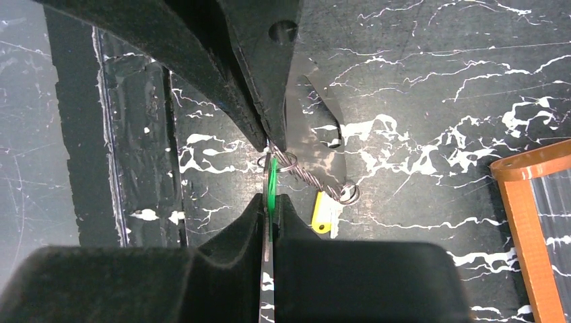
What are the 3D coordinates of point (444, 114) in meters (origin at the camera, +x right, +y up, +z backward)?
(0.144, 0.046, -0.263)

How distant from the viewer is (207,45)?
0.079 metres

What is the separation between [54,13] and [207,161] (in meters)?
0.218

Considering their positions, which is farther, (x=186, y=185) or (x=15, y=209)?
(x=15, y=209)

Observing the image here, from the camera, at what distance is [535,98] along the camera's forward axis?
25.3 centimetres

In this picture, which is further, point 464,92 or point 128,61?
point 128,61

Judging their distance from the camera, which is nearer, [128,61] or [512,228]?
[512,228]

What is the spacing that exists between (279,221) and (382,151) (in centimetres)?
19.7

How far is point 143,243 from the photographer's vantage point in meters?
0.317

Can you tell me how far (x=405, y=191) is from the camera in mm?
276

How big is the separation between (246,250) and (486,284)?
302 mm

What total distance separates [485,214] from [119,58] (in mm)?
388

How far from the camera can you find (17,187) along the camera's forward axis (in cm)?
32.5

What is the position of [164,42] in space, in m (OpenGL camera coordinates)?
(-0.031, 0.031, -0.074)

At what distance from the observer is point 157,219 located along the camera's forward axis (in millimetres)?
311

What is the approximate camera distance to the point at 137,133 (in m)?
0.302

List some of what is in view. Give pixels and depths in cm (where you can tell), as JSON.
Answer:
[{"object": "yellow key", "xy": [324, 217], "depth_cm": 28.7}, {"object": "green key", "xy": [271, 184]}]

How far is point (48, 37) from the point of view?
0.298 m
